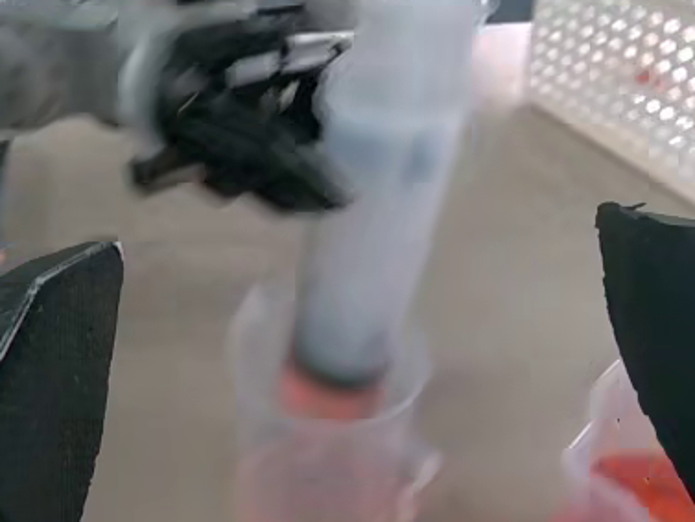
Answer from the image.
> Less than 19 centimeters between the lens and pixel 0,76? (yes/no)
No.
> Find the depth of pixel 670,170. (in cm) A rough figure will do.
About 51 centimeters.
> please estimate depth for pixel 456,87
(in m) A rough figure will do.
About 0.22 meters.
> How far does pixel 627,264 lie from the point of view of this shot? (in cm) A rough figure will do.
About 10 centimeters.
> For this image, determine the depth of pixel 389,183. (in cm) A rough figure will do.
About 24 centimeters.
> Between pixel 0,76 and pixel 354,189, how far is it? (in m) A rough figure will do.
About 0.18 meters.
